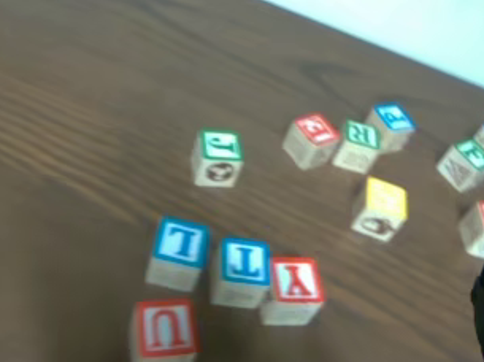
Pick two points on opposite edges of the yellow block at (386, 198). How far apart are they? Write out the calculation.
Real span ≈ 3.1 cm
Endpoints: (367, 192), (406, 206)
Span in pixels = √((406 − 367)² + (206 − 192)²) = 41 px
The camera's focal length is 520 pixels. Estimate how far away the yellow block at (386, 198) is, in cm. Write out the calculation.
Distance = focal length × real span / span in pixels = 520 × 3.1 / 41 = 39.3 cm
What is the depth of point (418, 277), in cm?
37.4
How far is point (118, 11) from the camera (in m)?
0.524
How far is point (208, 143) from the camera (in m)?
0.380
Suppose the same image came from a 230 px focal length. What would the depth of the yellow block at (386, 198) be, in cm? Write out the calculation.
Distance = focal length × real span / span in pixels = 230 × 3.1 / 41 = 17.4 cm
